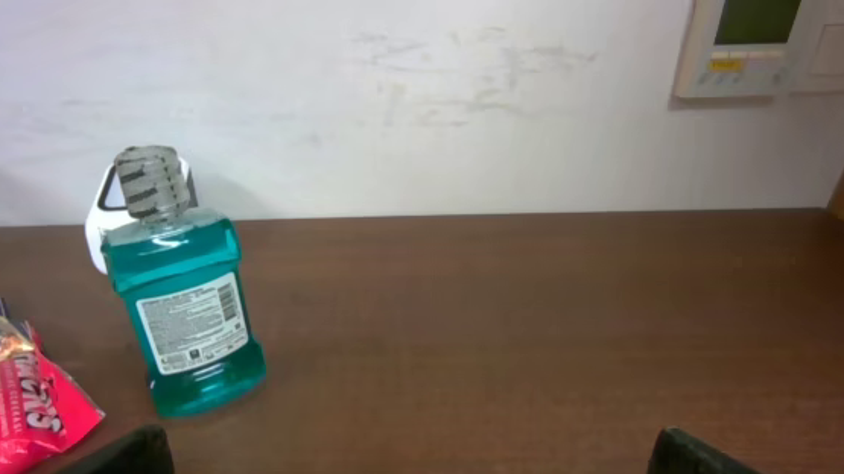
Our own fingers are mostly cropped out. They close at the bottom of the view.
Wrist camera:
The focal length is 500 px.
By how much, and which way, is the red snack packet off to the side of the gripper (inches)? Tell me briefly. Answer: Just about 9.4 inches left.
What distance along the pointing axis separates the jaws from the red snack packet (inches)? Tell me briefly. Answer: Roughly 6.3 inches ahead of the tips.
